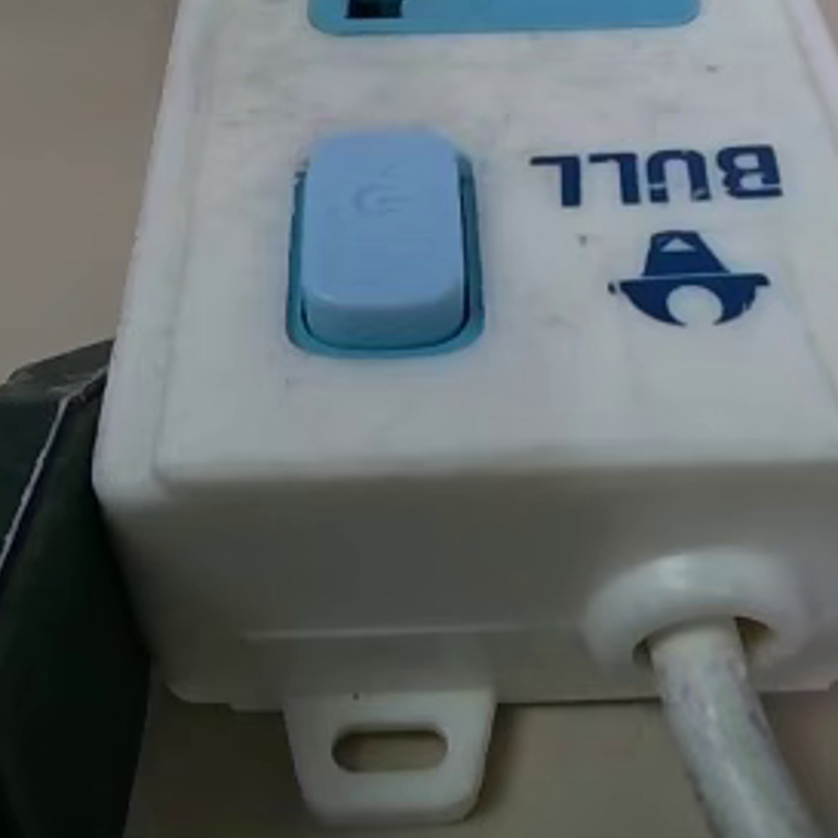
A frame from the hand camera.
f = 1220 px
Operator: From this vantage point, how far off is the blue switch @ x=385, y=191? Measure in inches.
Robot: 3.2 inches
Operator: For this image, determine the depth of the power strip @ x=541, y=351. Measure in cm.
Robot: 7.6 centimetres
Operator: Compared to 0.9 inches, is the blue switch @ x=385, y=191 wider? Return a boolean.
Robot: false
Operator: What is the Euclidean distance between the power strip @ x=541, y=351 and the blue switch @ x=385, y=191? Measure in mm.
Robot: 15 millimetres
